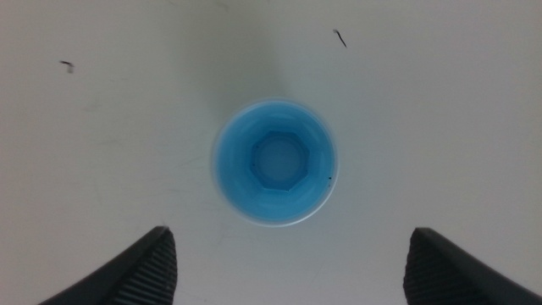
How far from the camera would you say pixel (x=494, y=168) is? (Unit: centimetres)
About 29.1 centimetres
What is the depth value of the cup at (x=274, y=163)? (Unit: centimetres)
About 30.0 centimetres
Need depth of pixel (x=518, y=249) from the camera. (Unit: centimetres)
About 28.8 centimetres
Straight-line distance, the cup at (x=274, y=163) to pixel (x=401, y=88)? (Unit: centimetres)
About 11.4 centimetres
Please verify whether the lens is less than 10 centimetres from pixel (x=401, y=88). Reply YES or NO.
NO
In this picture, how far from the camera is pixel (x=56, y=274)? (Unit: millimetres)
About 308 millimetres
